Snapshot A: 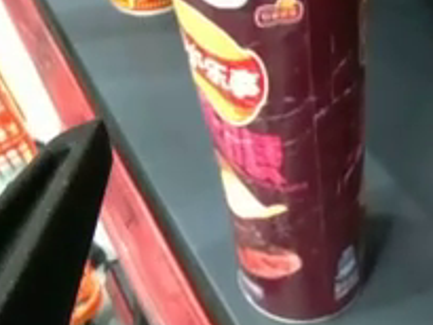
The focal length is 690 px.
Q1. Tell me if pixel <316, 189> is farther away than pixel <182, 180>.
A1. No

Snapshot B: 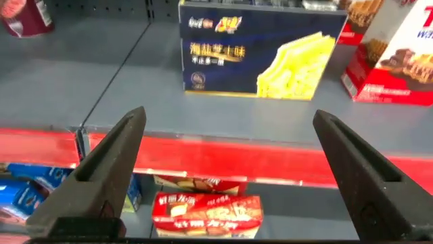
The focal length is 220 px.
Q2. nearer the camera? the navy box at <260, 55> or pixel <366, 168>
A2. Pixel <366, 168>

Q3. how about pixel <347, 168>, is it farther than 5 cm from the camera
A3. Yes

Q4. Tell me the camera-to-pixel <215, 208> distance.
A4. 49.5 cm

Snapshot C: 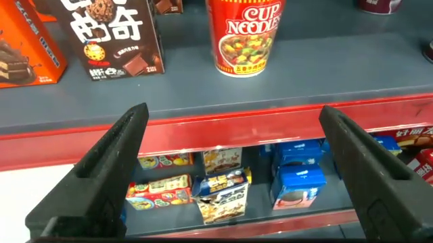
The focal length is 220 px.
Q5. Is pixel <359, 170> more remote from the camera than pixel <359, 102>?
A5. No

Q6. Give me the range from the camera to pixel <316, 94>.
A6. 23.0 cm

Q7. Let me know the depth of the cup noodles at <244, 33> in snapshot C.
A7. 21.6 cm

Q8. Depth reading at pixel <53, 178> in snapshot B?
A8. 51.7 cm

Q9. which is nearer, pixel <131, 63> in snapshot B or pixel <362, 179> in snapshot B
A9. Pixel <362, 179> in snapshot B

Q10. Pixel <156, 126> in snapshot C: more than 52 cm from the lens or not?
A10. No

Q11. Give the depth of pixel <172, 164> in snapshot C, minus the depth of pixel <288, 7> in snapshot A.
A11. 39.1 cm

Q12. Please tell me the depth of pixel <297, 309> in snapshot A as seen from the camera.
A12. 33.6 cm

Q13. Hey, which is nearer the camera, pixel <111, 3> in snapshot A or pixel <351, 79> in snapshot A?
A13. Pixel <351, 79> in snapshot A

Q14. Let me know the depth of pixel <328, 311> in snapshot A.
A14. 33.9 cm

